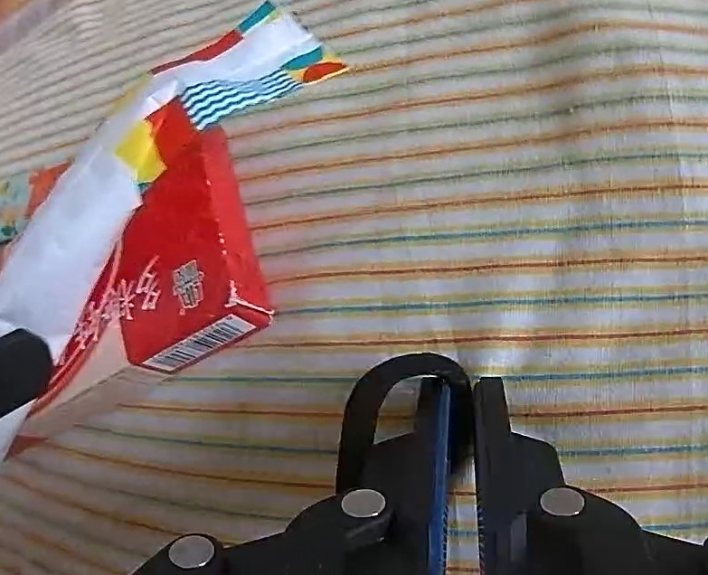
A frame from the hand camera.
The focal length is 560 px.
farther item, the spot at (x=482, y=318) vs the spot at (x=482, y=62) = spot at (x=482, y=62)
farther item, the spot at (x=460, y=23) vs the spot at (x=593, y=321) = spot at (x=460, y=23)
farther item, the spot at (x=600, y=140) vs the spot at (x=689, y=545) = spot at (x=600, y=140)
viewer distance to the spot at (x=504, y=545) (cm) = 7.2
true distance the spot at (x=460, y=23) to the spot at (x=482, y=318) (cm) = 9.7
